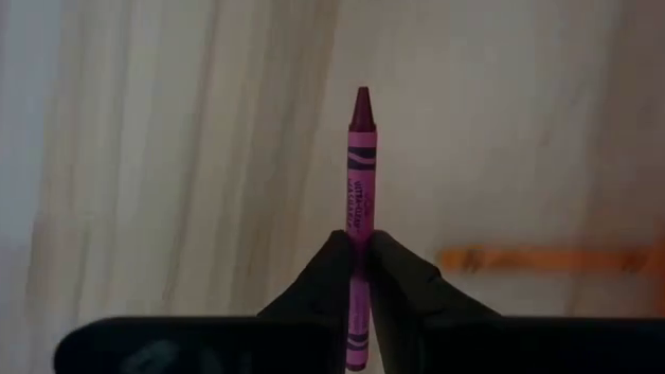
> Of the magenta crayon at [357, 196] and pixel [43, 289], which lies nearer to the camera? Return JSON.
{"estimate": "magenta crayon at [357, 196]"}
> Checking: how far is pixel [9, 253] from my camera right now in centimeters? Return JSON.
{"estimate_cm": 14.9}
> How far are the magenta crayon at [357, 196] and pixel [43, 289] from each other in centimeters? Return JSON.
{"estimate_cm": 14.9}
> Tell me the distance from the viewpoint to pixel [235, 23]. Use centimeters. Return JSON.
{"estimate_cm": 14.1}
> What's the z-distance of pixel [259, 23] from the camera in centimeters? Return JSON.
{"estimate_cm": 14.1}
> So how far away from us is pixel [288, 143] in this picture in centimeters? Return JSON.
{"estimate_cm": 14.2}
> what's the real distance pixel [259, 23] to pixel [426, 182]
Use centimeters. Return JSON.
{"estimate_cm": 9.4}
